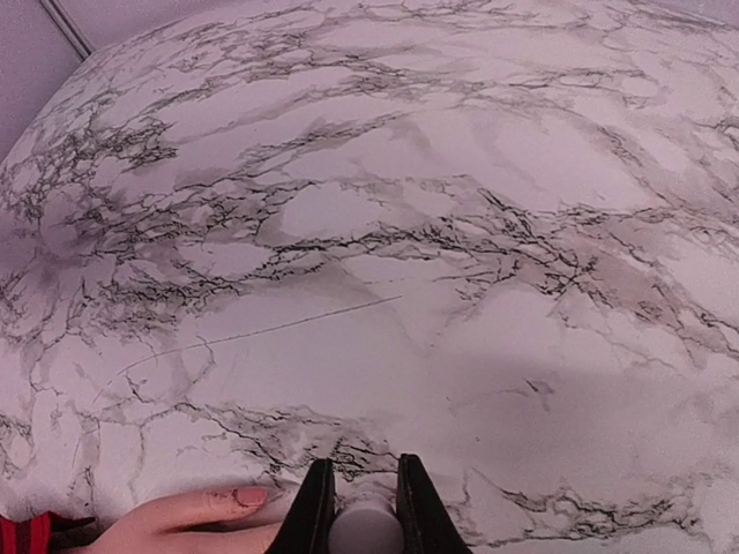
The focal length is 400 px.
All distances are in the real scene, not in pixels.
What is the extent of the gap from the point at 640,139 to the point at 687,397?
170 mm

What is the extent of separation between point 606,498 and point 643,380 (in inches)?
2.26

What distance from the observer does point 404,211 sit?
0.744 feet

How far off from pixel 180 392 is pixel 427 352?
0.14 metres

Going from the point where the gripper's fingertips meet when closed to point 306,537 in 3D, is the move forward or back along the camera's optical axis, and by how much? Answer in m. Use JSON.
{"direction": "back", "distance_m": 0.035}

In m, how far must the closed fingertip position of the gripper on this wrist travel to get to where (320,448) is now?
0.09

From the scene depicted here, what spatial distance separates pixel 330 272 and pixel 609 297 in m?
0.15

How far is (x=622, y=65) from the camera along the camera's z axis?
25.0 cm

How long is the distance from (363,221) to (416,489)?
0.17 metres

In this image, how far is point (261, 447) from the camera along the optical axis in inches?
7.12

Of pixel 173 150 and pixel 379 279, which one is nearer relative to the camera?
pixel 379 279

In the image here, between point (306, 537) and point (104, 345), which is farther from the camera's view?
point (104, 345)

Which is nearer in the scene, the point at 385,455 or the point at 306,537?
the point at 306,537

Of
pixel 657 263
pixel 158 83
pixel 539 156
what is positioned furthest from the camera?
pixel 158 83

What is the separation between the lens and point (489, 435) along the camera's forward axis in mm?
160

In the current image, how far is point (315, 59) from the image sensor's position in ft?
1.10

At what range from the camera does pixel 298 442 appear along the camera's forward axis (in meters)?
0.18

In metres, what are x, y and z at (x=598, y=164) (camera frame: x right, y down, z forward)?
(0.148, -0.068, 0.211)

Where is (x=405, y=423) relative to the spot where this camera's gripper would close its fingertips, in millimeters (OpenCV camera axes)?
(20, 16, 78)

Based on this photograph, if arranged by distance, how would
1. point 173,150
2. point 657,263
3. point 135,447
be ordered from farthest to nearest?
point 173,150
point 135,447
point 657,263

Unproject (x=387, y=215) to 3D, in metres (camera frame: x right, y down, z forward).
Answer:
(0.016, -0.034, 0.228)

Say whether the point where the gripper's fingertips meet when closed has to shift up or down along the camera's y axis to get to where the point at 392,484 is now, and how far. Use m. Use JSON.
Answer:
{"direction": "down", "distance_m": 0.041}

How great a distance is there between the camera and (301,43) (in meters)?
0.36

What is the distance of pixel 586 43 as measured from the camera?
27.0 cm

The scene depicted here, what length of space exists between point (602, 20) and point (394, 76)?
22.9cm

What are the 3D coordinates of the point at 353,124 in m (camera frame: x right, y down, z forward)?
(-0.004, -0.108, 0.274)

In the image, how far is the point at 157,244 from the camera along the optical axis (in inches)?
10.51
